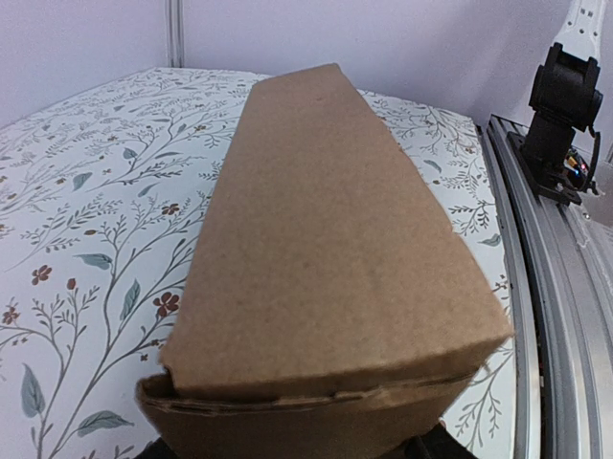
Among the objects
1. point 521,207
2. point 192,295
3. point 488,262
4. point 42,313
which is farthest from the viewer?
point 521,207

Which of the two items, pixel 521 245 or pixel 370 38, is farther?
pixel 370 38

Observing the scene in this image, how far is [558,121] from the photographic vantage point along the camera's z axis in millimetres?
294

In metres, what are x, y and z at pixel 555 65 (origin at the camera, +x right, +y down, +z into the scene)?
(0.283, -0.180, 0.262)

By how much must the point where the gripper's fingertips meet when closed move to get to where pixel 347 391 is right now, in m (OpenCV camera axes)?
(0.007, -0.024, -0.042)

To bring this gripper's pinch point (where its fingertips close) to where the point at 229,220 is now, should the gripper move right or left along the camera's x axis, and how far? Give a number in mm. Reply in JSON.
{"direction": "left", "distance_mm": 20}

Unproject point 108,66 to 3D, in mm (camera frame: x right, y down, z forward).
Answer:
(-439, -357, 585)

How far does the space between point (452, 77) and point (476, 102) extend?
64 millimetres

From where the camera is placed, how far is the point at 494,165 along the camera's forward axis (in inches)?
12.74

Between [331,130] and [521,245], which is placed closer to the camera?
[331,130]

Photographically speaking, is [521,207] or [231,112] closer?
[521,207]

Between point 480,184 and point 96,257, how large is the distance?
12.38 inches

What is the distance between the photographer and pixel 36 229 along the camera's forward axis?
186 millimetres

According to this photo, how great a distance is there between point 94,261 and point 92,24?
25.17 inches

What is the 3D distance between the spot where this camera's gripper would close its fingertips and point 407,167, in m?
0.08

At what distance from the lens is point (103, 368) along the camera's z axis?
0.12 metres

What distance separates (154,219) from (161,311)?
3.10 inches

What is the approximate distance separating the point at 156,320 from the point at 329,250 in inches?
4.48

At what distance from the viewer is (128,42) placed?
0.61 m

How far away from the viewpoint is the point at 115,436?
0.10 meters

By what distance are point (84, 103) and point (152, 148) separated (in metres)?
0.27

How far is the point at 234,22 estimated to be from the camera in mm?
603

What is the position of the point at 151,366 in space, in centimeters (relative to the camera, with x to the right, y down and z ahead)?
(-6.7, 6.2, 12.3)

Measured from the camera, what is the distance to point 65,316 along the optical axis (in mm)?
135

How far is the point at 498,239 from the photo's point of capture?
0.21 metres

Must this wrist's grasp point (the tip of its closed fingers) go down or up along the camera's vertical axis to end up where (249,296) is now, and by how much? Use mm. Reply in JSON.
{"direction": "up", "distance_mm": 38}

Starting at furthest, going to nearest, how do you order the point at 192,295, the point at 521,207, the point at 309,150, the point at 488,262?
the point at 521,207 → the point at 488,262 → the point at 309,150 → the point at 192,295
